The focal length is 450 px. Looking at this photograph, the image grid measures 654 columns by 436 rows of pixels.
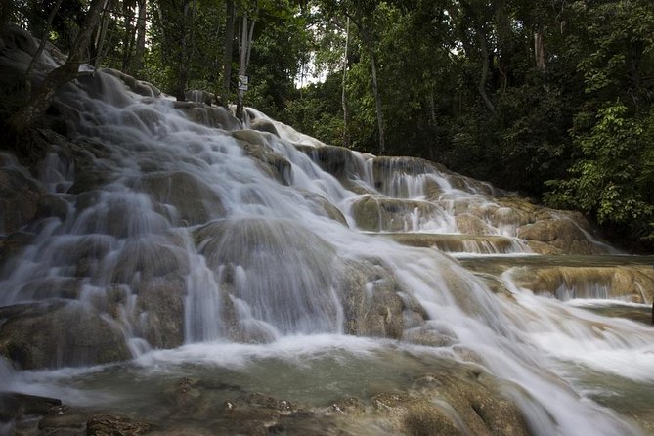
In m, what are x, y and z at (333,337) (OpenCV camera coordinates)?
(0.08, 1.33, 5.00)

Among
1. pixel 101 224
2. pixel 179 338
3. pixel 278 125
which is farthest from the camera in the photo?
pixel 278 125

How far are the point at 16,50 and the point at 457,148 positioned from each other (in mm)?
15452

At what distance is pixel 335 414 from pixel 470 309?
3069 millimetres

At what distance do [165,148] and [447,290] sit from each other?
7175 mm

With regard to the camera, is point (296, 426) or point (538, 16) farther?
point (538, 16)

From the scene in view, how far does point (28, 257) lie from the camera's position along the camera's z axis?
5297 millimetres

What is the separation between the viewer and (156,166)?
28.5 ft

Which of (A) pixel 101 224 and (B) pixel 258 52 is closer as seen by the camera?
(A) pixel 101 224

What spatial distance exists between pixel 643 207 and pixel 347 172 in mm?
8598

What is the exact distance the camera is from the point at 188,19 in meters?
7.26

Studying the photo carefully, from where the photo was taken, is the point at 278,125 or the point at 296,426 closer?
the point at 296,426

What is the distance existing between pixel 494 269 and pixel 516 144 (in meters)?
8.56

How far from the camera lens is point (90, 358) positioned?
401 cm

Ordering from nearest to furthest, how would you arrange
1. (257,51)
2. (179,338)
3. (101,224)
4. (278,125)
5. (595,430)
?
(595,430) < (179,338) < (101,224) < (278,125) < (257,51)

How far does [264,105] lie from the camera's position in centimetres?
2434

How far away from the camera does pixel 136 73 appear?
58.2 ft

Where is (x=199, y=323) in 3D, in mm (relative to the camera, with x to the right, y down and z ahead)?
(-1360, 1125, 4805)

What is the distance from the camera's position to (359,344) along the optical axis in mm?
4789

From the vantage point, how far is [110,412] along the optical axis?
2.96m

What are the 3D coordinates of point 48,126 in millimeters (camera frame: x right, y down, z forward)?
(-5344, -1753, 8609)

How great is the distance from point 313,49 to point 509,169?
1945 centimetres

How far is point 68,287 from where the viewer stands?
4.72m
